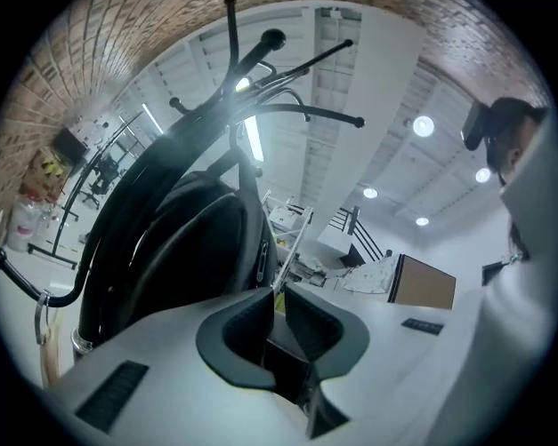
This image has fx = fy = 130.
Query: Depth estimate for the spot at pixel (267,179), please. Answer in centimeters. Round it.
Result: 316 centimeters
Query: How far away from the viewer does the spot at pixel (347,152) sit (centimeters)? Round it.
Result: 125 centimeters
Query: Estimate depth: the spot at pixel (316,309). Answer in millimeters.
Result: 64 millimeters
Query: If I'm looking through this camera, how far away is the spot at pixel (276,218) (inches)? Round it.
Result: 64 inches
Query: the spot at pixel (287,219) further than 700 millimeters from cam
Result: yes
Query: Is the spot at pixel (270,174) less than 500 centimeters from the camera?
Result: yes
